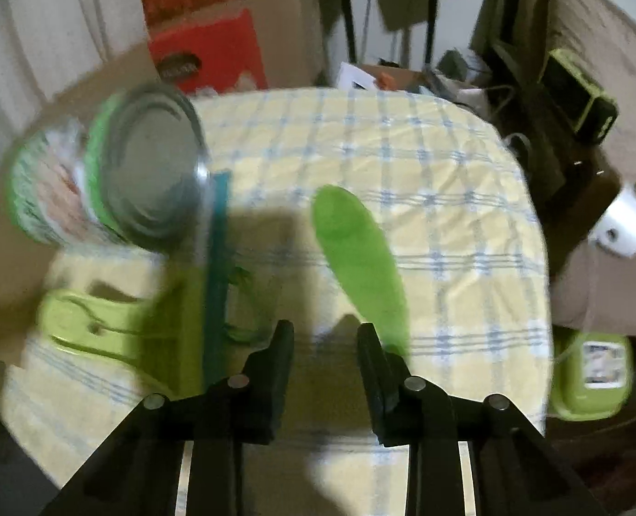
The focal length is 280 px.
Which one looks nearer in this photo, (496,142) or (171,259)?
(171,259)

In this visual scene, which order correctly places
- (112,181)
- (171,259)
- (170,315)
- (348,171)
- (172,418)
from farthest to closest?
1. (348,171)
2. (171,259)
3. (170,315)
4. (112,181)
5. (172,418)

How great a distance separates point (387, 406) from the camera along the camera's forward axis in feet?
0.23

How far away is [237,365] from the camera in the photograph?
0.417 feet

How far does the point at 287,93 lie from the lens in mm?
254

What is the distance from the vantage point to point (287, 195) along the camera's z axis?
179 millimetres

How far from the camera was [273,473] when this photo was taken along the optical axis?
0.325 feet

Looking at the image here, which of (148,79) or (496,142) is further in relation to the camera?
(148,79)

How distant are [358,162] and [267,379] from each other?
157 mm

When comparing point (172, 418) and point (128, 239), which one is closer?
point (172, 418)

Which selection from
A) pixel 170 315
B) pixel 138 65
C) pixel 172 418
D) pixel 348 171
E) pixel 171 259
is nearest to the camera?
pixel 172 418

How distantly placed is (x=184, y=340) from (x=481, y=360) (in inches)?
5.84

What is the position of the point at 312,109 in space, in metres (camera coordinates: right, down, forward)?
(-0.005, -0.135, 0.232)

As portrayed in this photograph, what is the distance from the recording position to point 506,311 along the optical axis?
0.413 ft

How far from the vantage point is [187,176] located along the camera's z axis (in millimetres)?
165

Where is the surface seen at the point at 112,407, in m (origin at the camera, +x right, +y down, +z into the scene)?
(-0.119, 0.087, 0.114)

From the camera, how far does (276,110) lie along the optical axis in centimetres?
23.7

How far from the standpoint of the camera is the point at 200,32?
36.5 centimetres

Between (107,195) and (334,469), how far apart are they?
158 millimetres

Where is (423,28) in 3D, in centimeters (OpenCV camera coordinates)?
(33.4, -74.0, 63.7)

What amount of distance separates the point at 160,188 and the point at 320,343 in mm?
121

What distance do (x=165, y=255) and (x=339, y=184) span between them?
12.3 cm

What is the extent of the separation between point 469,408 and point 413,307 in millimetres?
71
